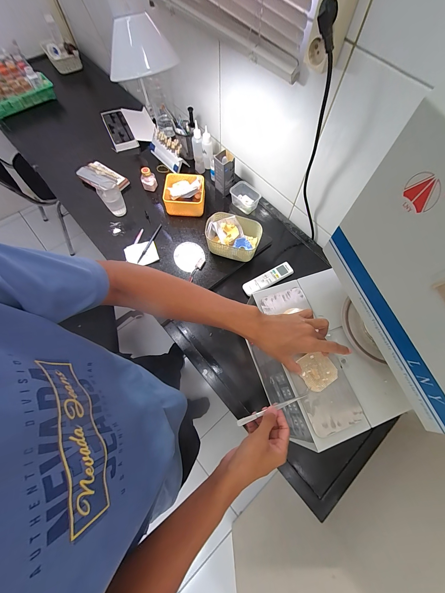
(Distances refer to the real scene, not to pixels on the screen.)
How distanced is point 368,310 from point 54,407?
0.394 m

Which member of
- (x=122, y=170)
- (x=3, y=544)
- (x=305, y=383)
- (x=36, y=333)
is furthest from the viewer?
(x=122, y=170)

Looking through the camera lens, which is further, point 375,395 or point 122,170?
point 122,170

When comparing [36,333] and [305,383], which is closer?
[36,333]

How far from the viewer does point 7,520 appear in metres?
0.164

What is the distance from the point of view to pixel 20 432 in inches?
7.69

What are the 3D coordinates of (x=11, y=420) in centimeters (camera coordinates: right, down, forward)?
(-16.9, 10.3, 19.4)

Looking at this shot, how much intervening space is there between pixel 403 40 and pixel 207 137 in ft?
2.042

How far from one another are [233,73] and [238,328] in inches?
31.38

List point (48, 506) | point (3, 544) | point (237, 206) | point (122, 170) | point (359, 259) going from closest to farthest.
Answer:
point (3, 544)
point (48, 506)
point (359, 259)
point (237, 206)
point (122, 170)

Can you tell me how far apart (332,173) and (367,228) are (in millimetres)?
449

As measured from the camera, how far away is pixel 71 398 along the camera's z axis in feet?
0.860

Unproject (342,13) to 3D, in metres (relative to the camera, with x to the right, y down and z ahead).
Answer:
(0.217, -0.497, 0.412)

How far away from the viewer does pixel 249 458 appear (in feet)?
1.065

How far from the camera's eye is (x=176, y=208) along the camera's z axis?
0.821 m

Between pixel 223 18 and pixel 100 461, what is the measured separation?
997mm

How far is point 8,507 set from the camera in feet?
0.551

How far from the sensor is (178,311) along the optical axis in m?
0.357

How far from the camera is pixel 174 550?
28.3cm

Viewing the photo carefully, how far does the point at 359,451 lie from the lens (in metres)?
0.551

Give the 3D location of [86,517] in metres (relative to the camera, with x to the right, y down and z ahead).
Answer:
(-0.128, 0.214, 0.218)

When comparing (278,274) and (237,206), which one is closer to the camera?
(278,274)

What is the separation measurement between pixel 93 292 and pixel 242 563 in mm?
1080
